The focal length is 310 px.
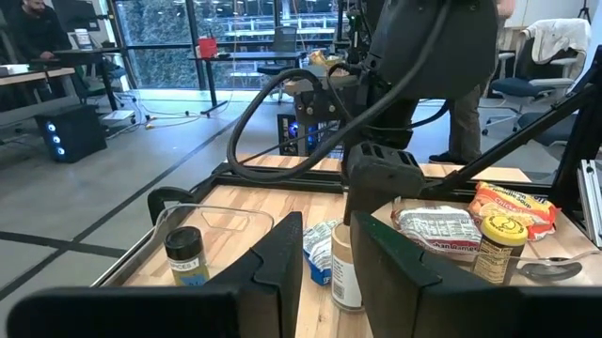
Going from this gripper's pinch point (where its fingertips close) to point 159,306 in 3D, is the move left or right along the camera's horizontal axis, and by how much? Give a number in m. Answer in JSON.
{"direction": "left", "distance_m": 0.027}

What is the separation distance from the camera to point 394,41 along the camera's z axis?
0.193 meters

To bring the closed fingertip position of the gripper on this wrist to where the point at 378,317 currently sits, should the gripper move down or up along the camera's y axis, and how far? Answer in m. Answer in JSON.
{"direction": "down", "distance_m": 0.020}

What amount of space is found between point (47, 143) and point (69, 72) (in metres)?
0.829

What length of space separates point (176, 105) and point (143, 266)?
484.1cm

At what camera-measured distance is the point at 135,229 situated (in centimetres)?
203.0

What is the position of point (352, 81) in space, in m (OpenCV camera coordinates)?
(0.044, -0.081, 0.272)

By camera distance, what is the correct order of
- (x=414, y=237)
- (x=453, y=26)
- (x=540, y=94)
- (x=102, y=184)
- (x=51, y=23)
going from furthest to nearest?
1. (x=51, y=23)
2. (x=540, y=94)
3. (x=102, y=184)
4. (x=414, y=237)
5. (x=453, y=26)

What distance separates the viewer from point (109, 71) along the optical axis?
4335 millimetres

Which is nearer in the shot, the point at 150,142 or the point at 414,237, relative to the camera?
the point at 414,237

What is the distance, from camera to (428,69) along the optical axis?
191 millimetres

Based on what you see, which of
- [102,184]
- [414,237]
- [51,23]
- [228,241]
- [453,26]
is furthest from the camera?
[51,23]

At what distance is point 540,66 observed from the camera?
9.744ft

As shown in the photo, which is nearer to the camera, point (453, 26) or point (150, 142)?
point (453, 26)

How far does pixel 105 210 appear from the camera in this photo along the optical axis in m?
2.267

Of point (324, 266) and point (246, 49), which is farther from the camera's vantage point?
point (246, 49)

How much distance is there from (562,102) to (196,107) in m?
4.863

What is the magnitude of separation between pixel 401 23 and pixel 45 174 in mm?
3673

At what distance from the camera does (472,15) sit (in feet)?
0.560

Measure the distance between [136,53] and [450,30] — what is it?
5813 millimetres

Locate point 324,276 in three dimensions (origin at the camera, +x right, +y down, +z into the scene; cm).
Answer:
(3.1, 14.7, 42.8)

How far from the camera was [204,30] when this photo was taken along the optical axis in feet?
15.089

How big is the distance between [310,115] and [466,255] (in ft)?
1.138

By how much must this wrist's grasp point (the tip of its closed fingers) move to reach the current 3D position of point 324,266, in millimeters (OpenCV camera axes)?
(20, 114, 320)

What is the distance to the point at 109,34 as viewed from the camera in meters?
3.970

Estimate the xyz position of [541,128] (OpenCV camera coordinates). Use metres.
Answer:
(0.423, -0.078, 0.535)

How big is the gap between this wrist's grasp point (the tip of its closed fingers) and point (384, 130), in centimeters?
17.8
